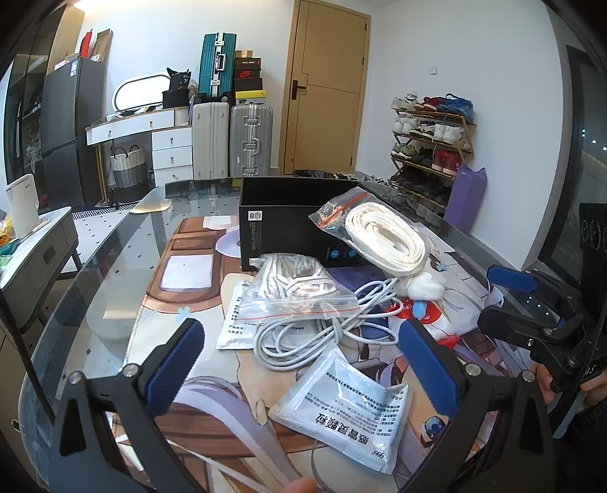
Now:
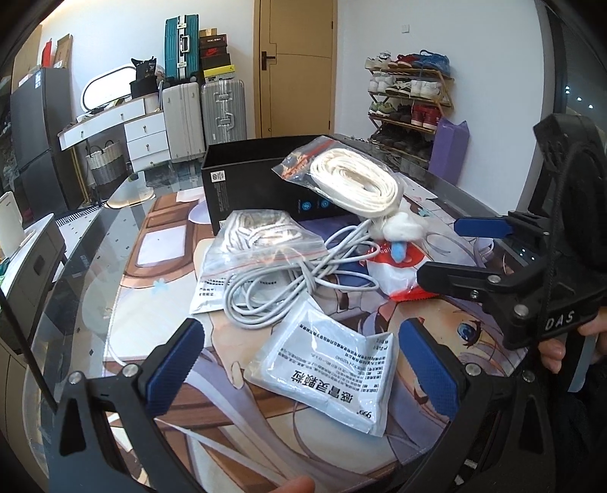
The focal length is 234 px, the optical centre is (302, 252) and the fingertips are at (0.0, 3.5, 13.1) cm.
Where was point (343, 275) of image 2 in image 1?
[365, 326]
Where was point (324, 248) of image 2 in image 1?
[357, 306]
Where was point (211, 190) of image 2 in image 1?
[246, 228]
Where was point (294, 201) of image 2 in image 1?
[324, 249]
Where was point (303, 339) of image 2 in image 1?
[328, 386]
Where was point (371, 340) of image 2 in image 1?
[389, 391]
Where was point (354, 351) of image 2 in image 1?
[373, 399]
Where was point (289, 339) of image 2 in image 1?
[316, 385]
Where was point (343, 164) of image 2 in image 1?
[377, 220]
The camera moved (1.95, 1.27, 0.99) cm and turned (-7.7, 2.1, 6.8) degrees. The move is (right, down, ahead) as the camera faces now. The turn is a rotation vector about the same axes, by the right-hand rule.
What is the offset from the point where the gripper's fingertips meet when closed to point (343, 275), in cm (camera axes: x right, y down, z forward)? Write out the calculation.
In image 1: (365, 326)
Lens distortion: too large to triangulate
Depth by eye ≈ 19.1 cm
Right of the camera = (x − centre x) × depth / focal length = (343 − 302) × 19.1 / 234 = 3.3 cm
Down from the camera = (y − centre y) × depth / focal length = (275 − 252) × 19.1 / 234 = 1.9 cm
Offset = (right, down, depth) − fingertips = (3.3, 1.9, 19.1) − (0.0, 3.5, 13.1) = (3.3, -1.6, 6.0) cm
Between the fingers? no
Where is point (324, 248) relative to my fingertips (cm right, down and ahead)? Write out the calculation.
In image 1: (357, 306)
Lens distortion: too large to triangulate
Depth by eye ≈ 14.0 cm
Right of the camera = (x − centre x) × depth / focal length = (324 − 302) × 14.0 / 234 = 1.3 cm
Down from the camera = (y − centre y) × depth / focal length = (248 − 252) × 14.0 / 234 = -0.2 cm
Offset = (right, down, depth) − fingertips = (1.3, -0.2, 14.0) − (0.0, 3.5, 13.1) = (1.3, -3.7, 0.9) cm
Between the fingers? no
